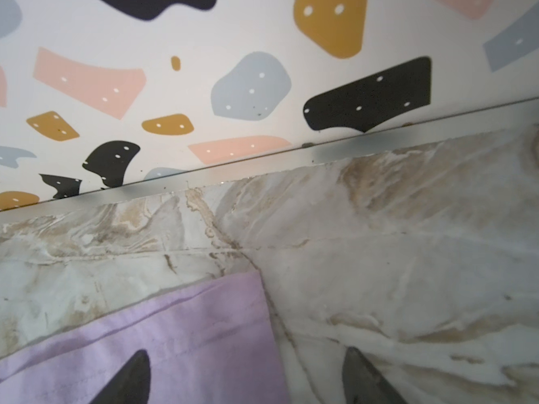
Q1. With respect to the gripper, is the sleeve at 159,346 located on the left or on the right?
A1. Left.

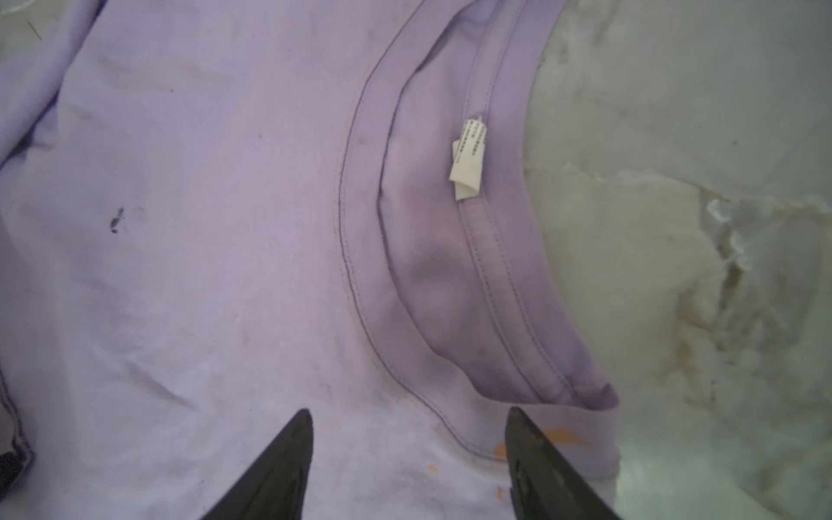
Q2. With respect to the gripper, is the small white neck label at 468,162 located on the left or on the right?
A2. Right.

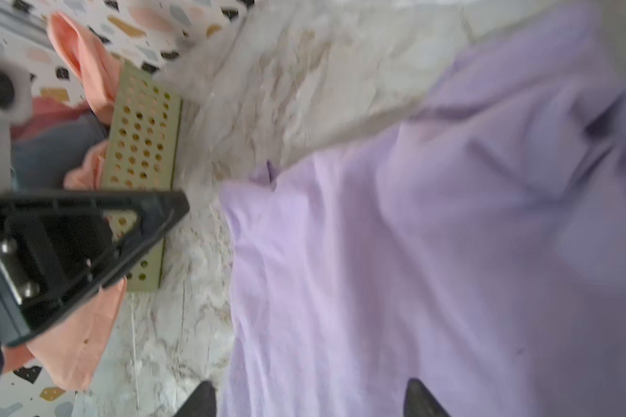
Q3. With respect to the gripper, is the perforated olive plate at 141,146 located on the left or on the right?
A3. Left.

